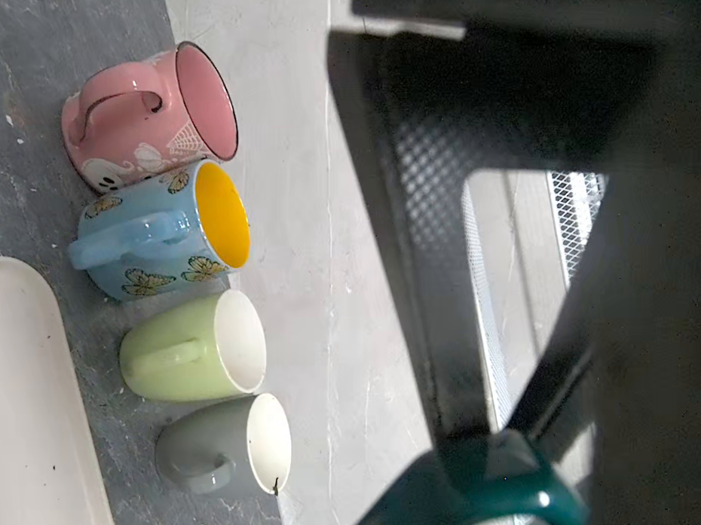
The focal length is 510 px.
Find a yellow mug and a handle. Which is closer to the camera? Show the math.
Yellow mug: at (194, 352), depth ~ 38.4 cm
Handle: at (124, 236), depth ~ 33.6 cm
Comparison: 33.6 < 38.4
Answer: handle
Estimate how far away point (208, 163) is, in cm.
39.8
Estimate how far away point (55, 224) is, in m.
0.39
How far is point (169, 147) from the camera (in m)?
0.39
